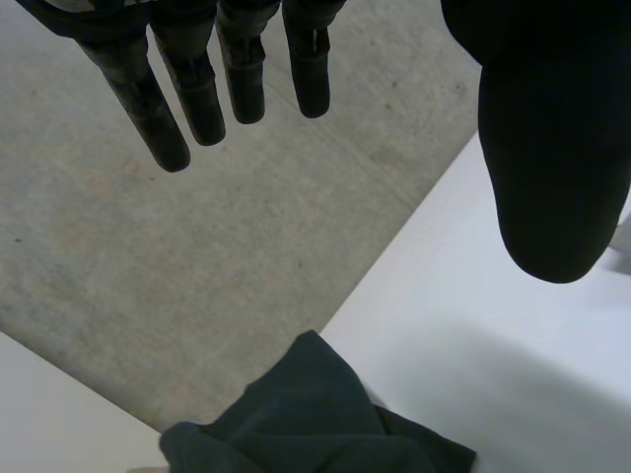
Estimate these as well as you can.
Q: Need depth of the point at (88, 386) from the camera. [centimetres] Number only.
A: 61.6
Q: Which of the dark cloth at (305, 419) or the point at (50, 107) is the shorter distance from the camera?
A: dark cloth at (305, 419)
Q: In this picture, how far from the camera is the point at (189, 382) in centimetres? Number only.
A: 64.4
